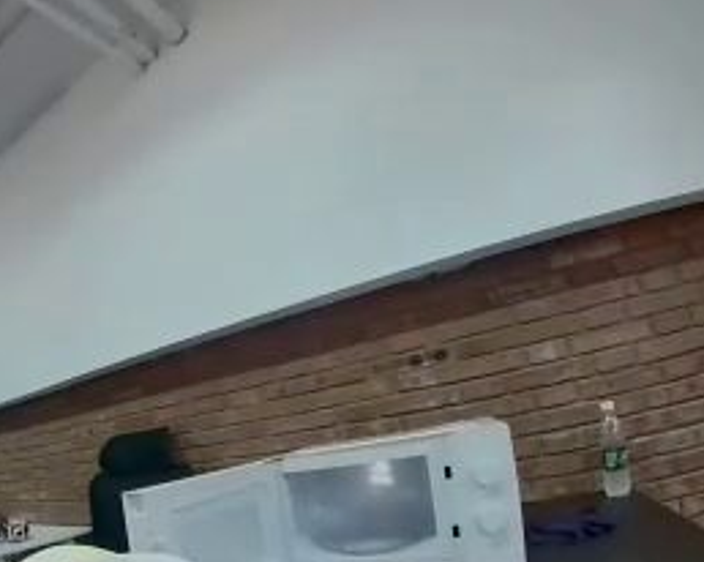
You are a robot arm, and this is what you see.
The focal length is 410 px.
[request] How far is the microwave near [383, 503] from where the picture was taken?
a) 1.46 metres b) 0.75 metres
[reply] b) 0.75 metres
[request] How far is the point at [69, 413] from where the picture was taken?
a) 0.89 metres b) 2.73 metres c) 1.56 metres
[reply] c) 1.56 metres
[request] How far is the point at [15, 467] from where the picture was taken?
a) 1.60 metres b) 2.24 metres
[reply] a) 1.60 metres
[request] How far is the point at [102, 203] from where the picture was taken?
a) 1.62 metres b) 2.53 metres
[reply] a) 1.62 metres
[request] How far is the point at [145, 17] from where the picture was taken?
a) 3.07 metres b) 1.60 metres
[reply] b) 1.60 metres
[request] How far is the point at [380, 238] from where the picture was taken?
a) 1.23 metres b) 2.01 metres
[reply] a) 1.23 metres
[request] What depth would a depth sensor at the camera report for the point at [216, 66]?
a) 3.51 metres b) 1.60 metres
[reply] b) 1.60 metres
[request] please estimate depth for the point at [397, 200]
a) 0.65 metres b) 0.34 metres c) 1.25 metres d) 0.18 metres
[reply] c) 1.25 metres
